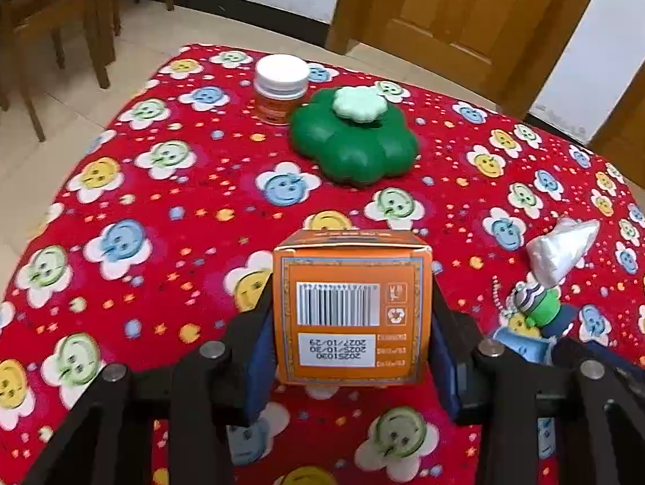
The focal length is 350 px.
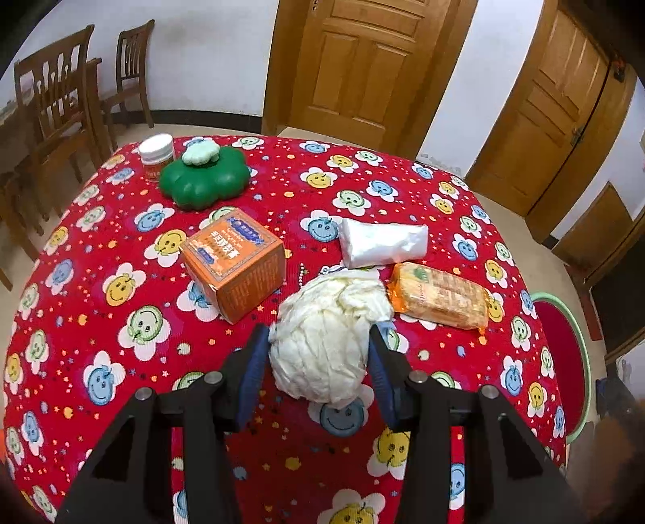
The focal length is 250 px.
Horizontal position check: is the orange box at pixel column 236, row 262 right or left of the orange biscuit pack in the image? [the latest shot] Left.
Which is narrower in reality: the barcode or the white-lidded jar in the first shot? The barcode.
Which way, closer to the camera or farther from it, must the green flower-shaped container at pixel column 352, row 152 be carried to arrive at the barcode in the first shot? Closer.
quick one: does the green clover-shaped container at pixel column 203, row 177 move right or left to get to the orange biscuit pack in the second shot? Right.
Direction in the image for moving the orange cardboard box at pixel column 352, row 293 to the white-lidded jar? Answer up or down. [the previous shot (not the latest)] Up.
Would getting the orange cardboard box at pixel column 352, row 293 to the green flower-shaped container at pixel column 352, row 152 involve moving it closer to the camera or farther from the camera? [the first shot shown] Farther.
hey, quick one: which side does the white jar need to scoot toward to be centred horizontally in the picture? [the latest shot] Right.
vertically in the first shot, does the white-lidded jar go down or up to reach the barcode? Down.
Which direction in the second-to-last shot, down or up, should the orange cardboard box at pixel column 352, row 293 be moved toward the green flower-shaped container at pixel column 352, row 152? Up.
